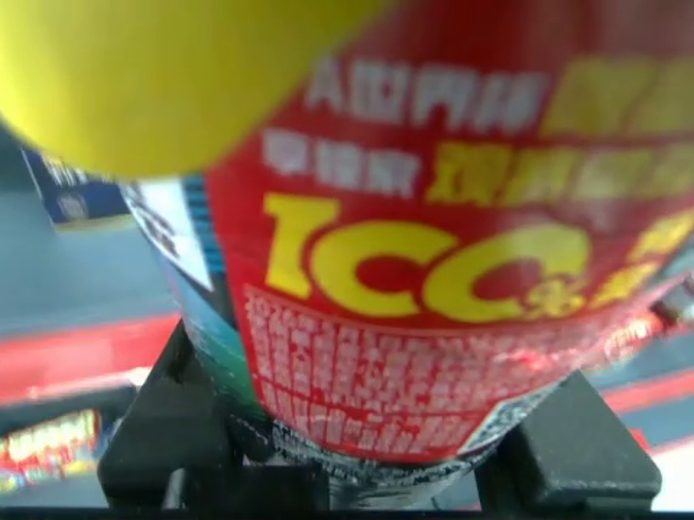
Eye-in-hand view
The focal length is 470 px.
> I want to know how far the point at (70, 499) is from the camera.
54.1 centimetres or so.
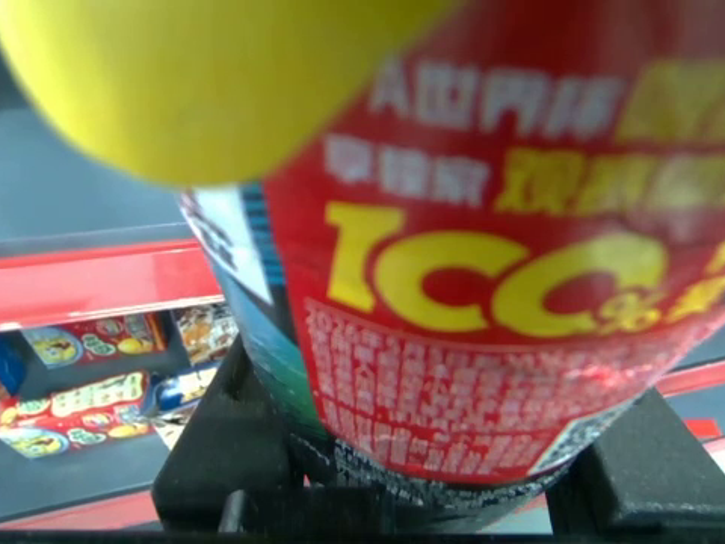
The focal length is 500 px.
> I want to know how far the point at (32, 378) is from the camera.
58.9 centimetres or so.
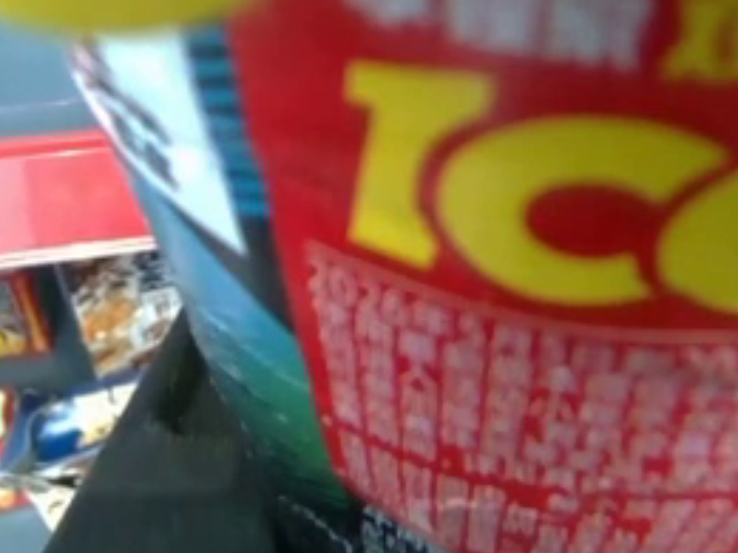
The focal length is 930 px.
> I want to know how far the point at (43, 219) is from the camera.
27.3 centimetres or so.
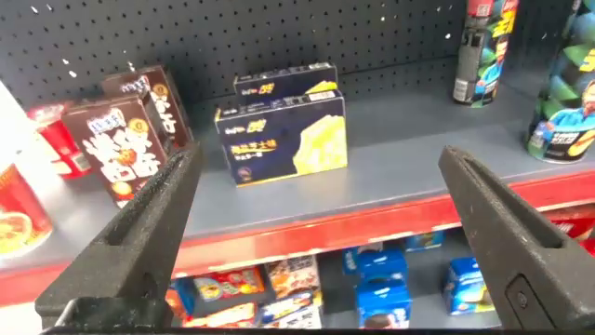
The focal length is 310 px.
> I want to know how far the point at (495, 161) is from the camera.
39.9 centimetres or so.
